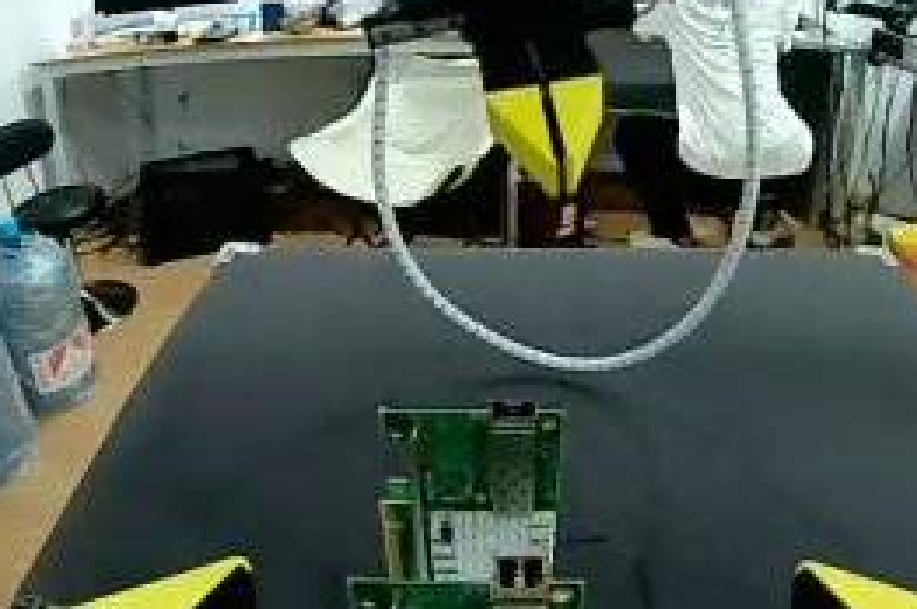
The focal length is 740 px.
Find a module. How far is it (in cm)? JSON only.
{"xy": [474, 505], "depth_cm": 27.1}
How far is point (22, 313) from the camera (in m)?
1.464
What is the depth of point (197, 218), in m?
2.469
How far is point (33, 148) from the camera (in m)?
1.880
